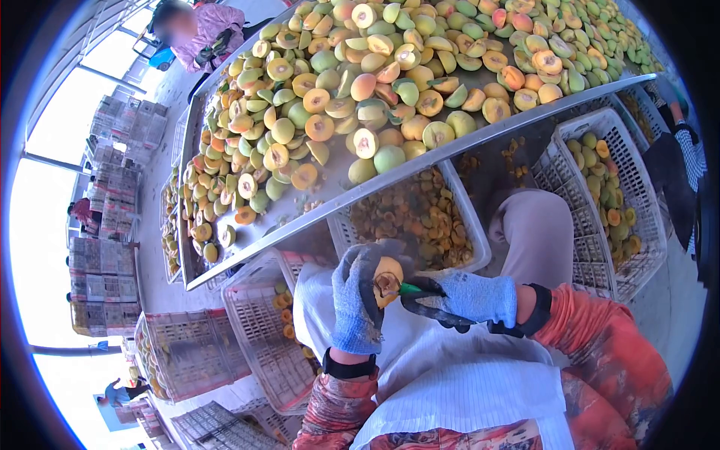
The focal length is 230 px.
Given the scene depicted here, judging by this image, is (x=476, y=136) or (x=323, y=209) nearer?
(x=476, y=136)

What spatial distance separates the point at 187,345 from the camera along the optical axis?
1.991 ft

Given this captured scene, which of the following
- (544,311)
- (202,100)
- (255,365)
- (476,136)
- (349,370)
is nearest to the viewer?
(544,311)

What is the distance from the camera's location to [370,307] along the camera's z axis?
24.1 cm

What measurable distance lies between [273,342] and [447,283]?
83.3 cm

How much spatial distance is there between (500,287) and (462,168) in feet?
2.153

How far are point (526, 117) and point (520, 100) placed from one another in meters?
0.058

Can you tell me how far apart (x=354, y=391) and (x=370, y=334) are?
0.087m

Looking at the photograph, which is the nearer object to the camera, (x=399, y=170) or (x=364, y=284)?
(x=364, y=284)

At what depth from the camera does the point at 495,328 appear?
0.822 feet

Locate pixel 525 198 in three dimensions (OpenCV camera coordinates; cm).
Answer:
(30.3, -6.0, 34.7)

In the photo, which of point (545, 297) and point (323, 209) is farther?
point (323, 209)

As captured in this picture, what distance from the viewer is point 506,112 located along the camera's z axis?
34.2 cm

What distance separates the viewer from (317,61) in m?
0.421

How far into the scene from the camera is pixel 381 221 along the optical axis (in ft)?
2.263

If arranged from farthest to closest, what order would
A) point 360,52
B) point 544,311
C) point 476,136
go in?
point 360,52 → point 476,136 → point 544,311

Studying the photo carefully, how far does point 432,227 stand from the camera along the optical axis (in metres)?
0.635

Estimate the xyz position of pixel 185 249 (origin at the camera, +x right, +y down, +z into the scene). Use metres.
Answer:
(-0.660, 0.069, 0.671)

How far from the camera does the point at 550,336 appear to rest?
0.579 ft

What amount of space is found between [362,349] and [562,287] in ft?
0.845

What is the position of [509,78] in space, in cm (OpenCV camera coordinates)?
(30.2, -31.4, 32.4)

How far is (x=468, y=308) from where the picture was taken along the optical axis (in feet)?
0.715

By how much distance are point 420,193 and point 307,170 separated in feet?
1.138
